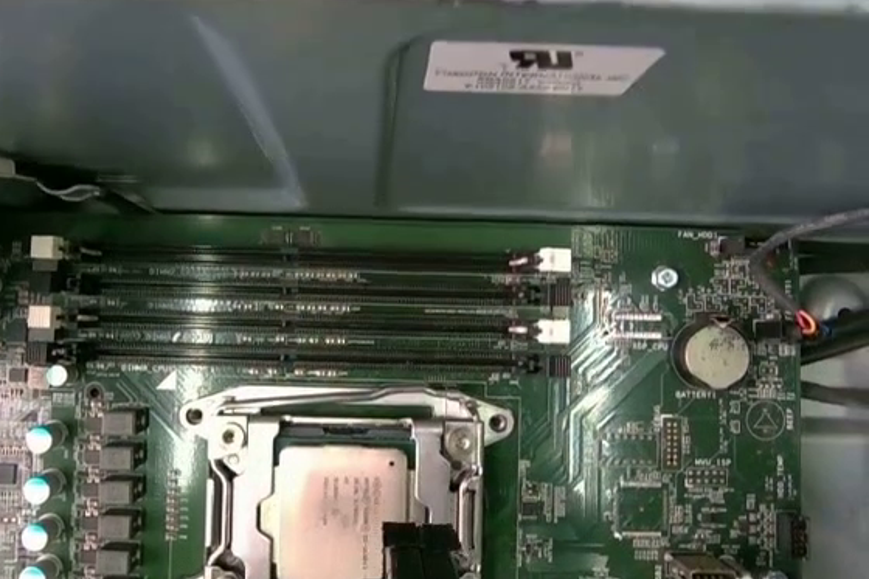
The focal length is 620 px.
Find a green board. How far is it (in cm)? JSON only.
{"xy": [621, 452], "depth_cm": 19.1}
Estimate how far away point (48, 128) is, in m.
0.125
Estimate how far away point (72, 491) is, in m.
0.189
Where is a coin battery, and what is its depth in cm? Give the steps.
Location: (713, 356)
Endpoints: (672, 354), (750, 354)
Apparent size = 750 - 672 = 78 px
Actual size ≈ 2.3 cm
Depth = focal length * actual size / apparent size = 620 * 2.3 / 78 = 18.3 cm
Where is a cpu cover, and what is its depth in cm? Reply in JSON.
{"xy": [247, 519], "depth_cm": 18.3}
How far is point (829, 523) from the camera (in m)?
0.204
